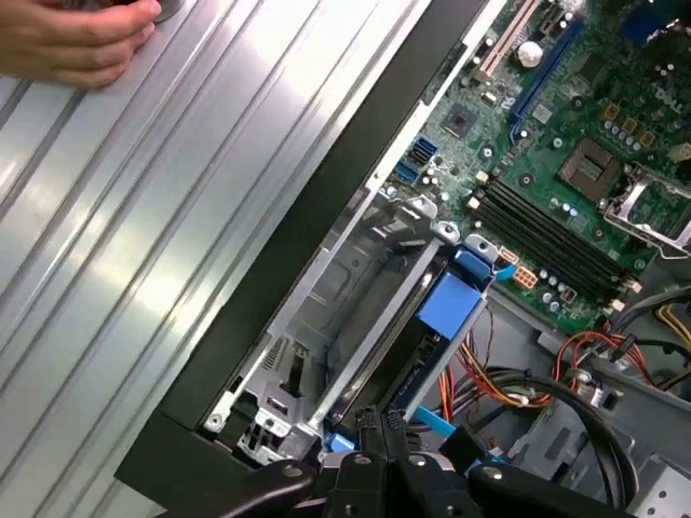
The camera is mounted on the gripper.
1. Looking from the camera, how much further away is the spot at (327, 357) than the spot at (334, 180), in inches?
6.1
2. Looking from the camera, how much further away is the spot at (243, 54) than the disk at (402, 372), in inches?
5.4
3. From where this photo was taken, how far away is the spot at (389, 414), in inches?
6.1
4. What's the distance to the spot at (68, 322) from the camera position, in inches?
13.5
5. Using depth, how far is the disk at (402, 372) from the spot at (284, 414), in inches?
2.4
